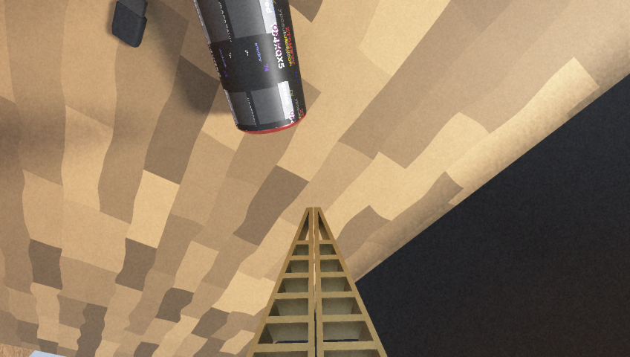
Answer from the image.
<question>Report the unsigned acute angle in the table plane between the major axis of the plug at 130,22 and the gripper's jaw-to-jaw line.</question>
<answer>53 degrees</answer>
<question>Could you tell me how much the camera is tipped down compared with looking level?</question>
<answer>57 degrees</answer>
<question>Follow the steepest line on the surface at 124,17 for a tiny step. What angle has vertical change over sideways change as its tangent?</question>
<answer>0 degrees</answer>
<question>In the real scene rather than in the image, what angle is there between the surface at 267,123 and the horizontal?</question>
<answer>7 degrees</answer>
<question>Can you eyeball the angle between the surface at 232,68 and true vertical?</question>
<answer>71 degrees</answer>
